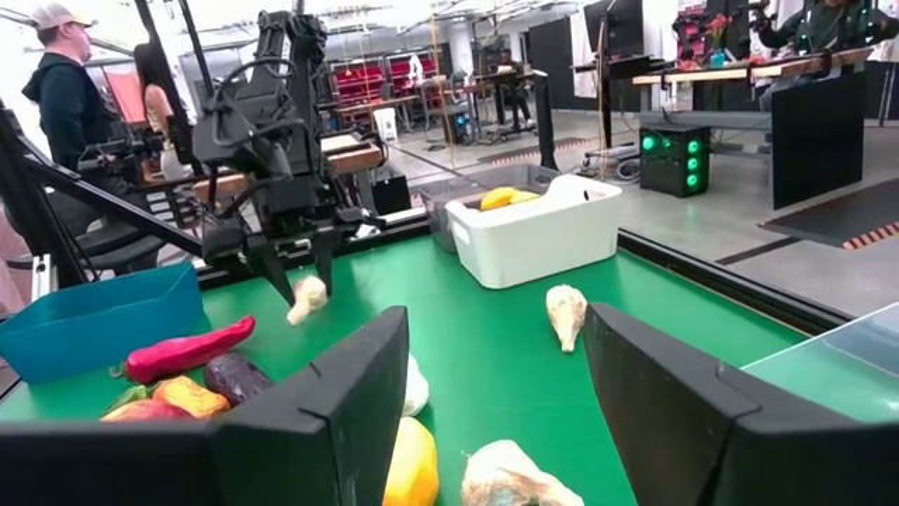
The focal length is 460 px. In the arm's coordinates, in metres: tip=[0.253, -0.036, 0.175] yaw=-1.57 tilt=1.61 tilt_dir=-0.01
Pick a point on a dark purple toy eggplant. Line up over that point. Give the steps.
Dark purple toy eggplant: pixel (235, 378)
Where the gripper would land: below the picture
Gap right in the picture ≈ -0.210 m
Gap up in the picture ≈ 0.223 m
Picture right, in the arm's axes = (cos(yaw), sin(yaw)) = (cos(-1.57), sin(-1.57)) = (0.001, -1.000)
Picture up, in the arm's axes = (-sin(yaw), cos(yaw)) = (1.000, 0.001)
Move = gap right × picture right + gap up × picture up = -0.210 × (0.001, -1.000) + 0.223 × (1.000, 0.001) = (0.223, 0.210) m
Goal = tip + move = (0.253, -0.036) + (0.223, 0.210) = (0.476, 0.174) m
Length of the move = √(0.223² + 0.210²) = 0.306 m
Lined up before the move (within 0.02 m)? 0.306 ≥ 0.02, so no
